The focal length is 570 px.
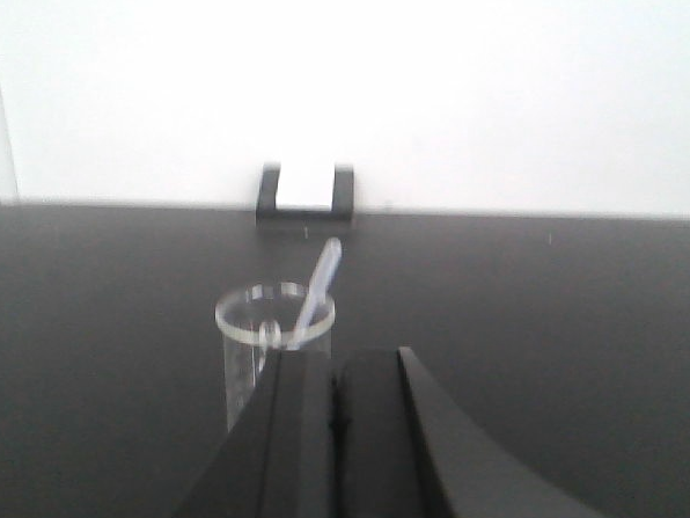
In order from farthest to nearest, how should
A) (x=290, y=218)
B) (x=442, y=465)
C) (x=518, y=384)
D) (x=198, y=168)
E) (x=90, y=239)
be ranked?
1. (x=198, y=168)
2. (x=290, y=218)
3. (x=90, y=239)
4. (x=518, y=384)
5. (x=442, y=465)

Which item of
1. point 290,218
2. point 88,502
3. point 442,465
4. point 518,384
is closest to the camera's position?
point 442,465

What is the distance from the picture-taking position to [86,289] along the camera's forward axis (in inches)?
24.69

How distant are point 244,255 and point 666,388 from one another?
0.48 m

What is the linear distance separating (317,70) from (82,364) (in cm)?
56.2

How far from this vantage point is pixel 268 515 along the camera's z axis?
2.82 inches

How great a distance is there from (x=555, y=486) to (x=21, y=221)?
0.81m

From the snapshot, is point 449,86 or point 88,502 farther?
point 449,86

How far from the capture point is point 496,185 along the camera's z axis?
2.996ft

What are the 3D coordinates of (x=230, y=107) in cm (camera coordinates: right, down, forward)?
(-17.8, -23.8, 88.4)

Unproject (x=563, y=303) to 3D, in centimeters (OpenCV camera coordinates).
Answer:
(23.0, 4.6, 61.0)

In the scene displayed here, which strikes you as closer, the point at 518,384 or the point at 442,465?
the point at 442,465

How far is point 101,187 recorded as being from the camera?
0.94 meters

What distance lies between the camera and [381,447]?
9.0 centimetres

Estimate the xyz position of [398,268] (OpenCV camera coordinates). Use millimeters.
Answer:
(65, 11, 695)

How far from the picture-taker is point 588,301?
614 mm

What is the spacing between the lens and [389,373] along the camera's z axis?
11.0cm

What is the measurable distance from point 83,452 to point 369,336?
0.25 meters

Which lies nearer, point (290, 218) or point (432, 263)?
point (432, 263)

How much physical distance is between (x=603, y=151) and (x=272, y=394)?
2.982 feet

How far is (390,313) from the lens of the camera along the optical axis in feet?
1.90

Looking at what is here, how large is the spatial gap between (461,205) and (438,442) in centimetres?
86.9

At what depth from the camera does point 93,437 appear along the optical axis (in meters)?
0.40
